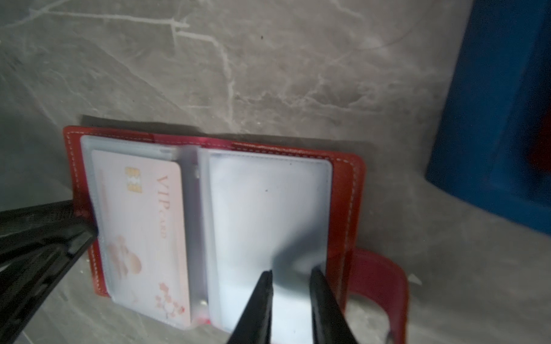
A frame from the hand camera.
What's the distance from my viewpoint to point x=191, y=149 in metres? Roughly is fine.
0.10 m
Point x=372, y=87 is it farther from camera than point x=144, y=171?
no
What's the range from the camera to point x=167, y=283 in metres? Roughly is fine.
0.12 m
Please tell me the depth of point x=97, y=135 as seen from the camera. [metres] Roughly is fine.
0.12 m
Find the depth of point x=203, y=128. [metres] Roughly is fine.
0.10 m
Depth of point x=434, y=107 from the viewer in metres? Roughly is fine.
0.07 m
